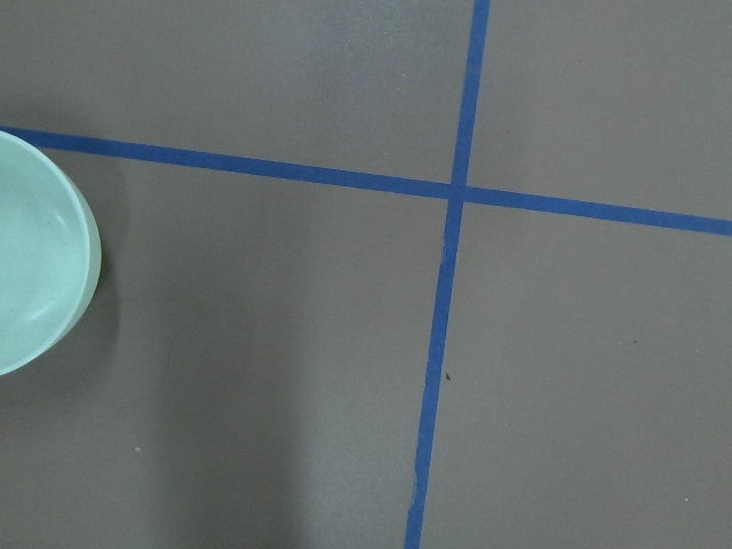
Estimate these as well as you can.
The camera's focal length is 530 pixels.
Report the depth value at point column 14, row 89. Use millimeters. 329
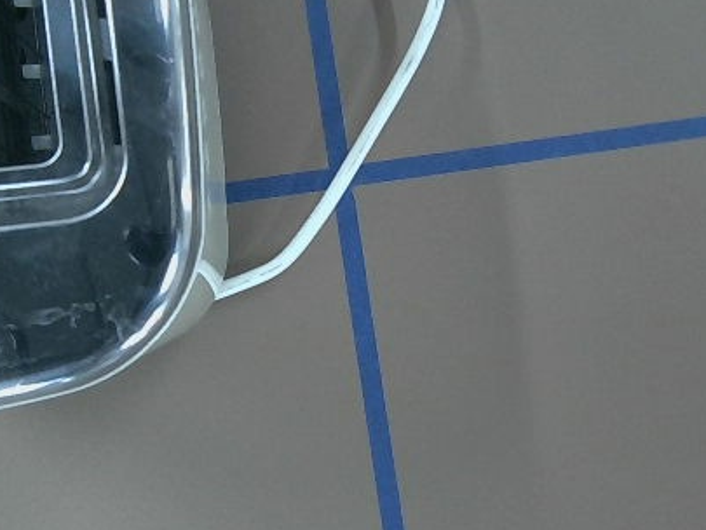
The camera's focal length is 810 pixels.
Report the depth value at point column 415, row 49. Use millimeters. 367
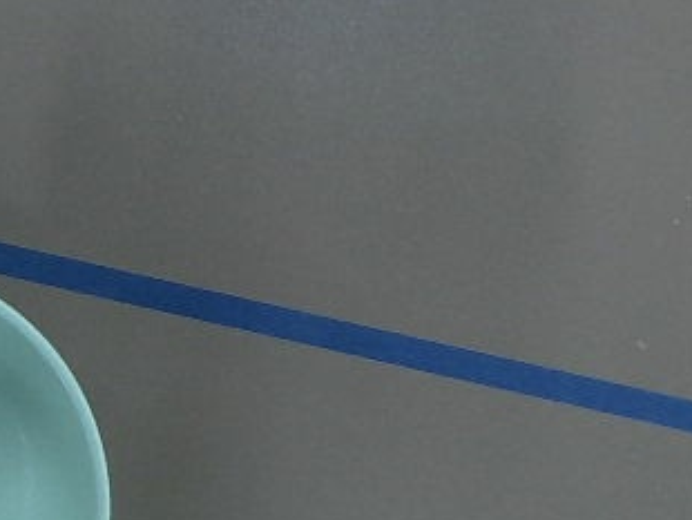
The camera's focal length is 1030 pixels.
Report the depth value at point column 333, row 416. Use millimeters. 330
